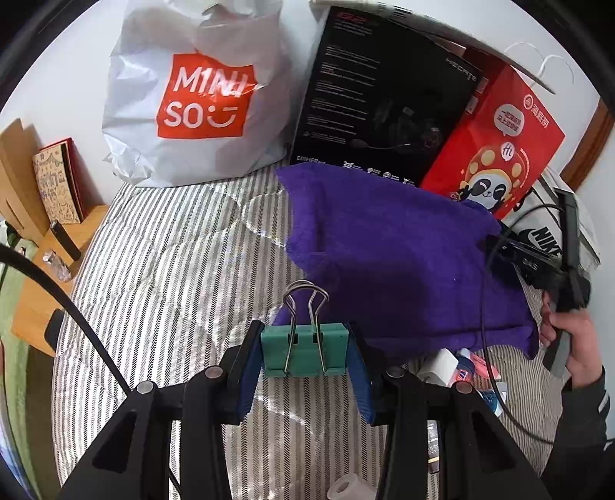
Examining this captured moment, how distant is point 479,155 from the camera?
0.249 m

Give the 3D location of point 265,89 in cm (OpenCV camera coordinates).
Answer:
(-3.2, -15.1, 15.7)

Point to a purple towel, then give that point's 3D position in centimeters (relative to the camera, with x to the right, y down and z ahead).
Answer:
(404, 246), at (12.0, -2.4, 26.2)

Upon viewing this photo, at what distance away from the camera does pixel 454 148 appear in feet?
0.835

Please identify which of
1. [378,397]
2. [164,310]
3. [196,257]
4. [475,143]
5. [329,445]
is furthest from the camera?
[475,143]

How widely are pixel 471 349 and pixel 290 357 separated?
0.220 meters

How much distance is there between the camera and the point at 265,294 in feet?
0.665

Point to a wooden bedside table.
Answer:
(50, 269)

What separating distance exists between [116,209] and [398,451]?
32.7 cm

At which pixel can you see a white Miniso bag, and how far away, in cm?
(200,96), 14.8 cm

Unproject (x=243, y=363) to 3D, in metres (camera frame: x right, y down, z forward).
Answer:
(-0.022, 0.036, 0.081)

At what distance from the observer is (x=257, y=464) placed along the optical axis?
0.412 feet

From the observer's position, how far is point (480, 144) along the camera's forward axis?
23.3cm

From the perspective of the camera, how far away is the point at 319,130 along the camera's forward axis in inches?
10.21

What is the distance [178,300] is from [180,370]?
0.060 metres

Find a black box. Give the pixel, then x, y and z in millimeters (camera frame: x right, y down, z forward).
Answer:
(384,96), at (97, -202, 214)

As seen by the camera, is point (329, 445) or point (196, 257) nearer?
point (329, 445)

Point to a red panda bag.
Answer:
[496, 142]

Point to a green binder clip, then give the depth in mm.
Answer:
[306, 352], 107 mm

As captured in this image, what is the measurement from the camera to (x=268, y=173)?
0.290 metres

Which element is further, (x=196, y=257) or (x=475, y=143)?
(x=475, y=143)

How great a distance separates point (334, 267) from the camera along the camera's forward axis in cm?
22.1

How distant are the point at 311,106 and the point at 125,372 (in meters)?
0.328
